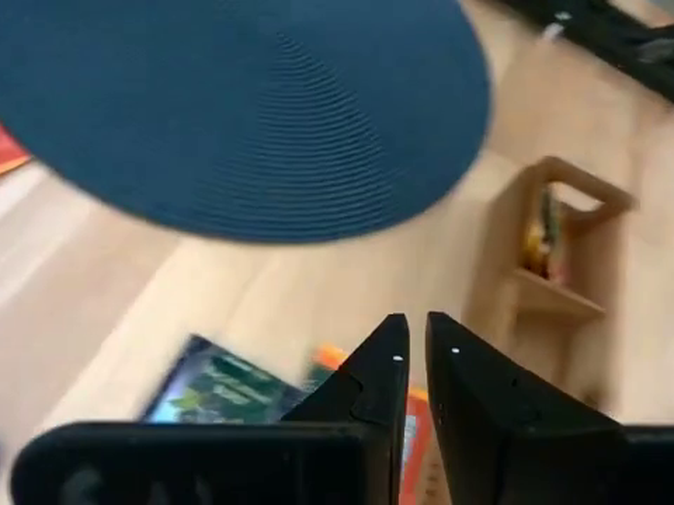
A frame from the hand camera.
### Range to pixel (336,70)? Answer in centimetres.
35.3

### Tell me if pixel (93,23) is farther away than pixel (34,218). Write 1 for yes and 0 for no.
1

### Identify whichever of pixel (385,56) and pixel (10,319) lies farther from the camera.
pixel (385,56)

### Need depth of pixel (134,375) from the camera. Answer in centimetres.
23.3

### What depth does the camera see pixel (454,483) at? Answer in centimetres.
8.4

